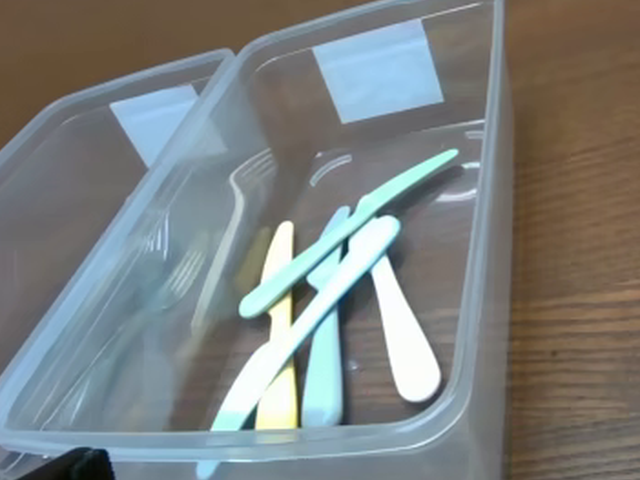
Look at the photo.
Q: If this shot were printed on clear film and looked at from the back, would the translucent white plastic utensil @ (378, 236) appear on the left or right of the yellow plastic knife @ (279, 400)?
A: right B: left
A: B
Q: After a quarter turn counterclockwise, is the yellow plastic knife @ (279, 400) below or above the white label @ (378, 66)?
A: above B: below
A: B
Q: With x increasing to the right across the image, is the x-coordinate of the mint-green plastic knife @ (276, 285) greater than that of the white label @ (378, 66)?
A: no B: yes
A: A
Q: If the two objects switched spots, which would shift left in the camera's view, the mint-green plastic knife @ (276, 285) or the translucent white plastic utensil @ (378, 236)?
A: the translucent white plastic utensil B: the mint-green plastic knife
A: A
